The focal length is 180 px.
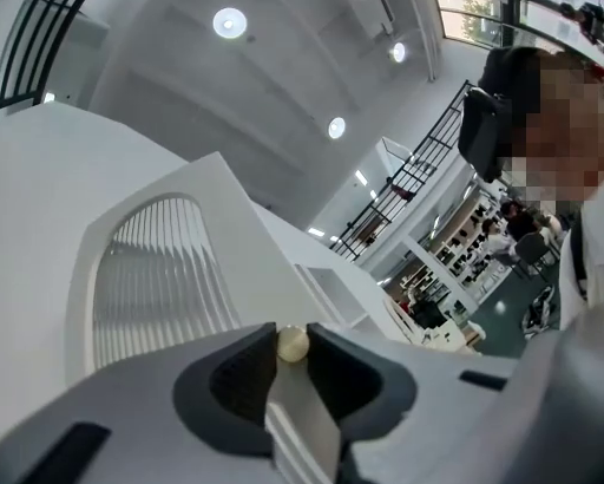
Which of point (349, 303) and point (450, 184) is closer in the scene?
point (349, 303)

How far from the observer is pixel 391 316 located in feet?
6.044

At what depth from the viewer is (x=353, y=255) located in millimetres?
5364

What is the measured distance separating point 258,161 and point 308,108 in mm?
1864

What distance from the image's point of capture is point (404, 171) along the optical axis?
465.9 centimetres

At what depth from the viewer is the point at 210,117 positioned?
3.109 metres

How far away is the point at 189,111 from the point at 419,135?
6.796 metres

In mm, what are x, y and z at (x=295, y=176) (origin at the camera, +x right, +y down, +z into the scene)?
(-185, -1951, 5078)

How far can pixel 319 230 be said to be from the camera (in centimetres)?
659.2

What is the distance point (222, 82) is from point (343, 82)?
293.9 centimetres

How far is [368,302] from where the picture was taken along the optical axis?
1.717 m

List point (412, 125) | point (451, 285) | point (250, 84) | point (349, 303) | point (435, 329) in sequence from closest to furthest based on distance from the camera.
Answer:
point (349, 303) < point (435, 329) < point (250, 84) < point (451, 285) < point (412, 125)

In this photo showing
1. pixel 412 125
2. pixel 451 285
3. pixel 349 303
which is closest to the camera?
pixel 349 303

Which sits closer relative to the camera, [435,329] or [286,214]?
[435,329]

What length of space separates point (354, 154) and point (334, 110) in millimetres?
1580

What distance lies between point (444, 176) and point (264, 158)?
4570 mm

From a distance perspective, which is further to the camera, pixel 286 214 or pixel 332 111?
pixel 286 214

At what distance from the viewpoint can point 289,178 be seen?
5.062 metres

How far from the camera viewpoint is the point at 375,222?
5070 mm

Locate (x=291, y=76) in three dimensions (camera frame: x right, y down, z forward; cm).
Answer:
(-18.6, -373.9, 310.1)

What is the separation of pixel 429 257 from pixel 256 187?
488.9cm

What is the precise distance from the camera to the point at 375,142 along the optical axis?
513.6 centimetres

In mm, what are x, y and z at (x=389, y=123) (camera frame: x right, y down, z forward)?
(2867, -3787, 4762)
